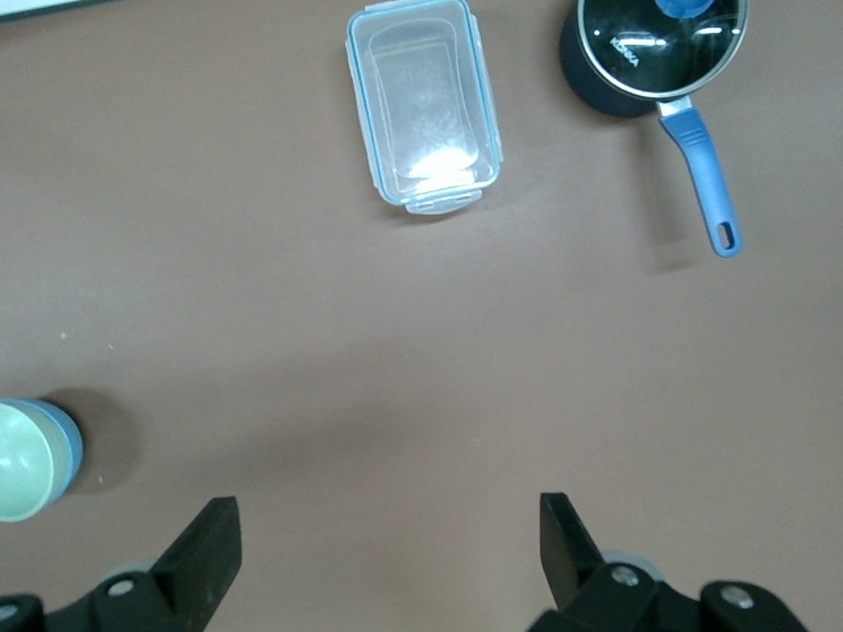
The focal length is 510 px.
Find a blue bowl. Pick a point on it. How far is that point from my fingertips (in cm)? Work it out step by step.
Where the fingertips would meet: at (391, 503), depth ~ 16.4 cm
Blue bowl: at (70, 452), depth ~ 59.9 cm
Forward = object depth - fingertip depth = 59.9 - 16.4 = 43.5 cm
Right of the fingertips ~ -41.0 cm
Down from the fingertips ~ 10.0 cm
Total distance = sqrt(forward**2 + right**2 + down**2) = sqrt(43.5**2 + (-41.0)**2 + 10.0**2) = 60.6 cm
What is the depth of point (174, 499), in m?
0.65
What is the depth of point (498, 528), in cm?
65.4
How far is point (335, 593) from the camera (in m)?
0.66
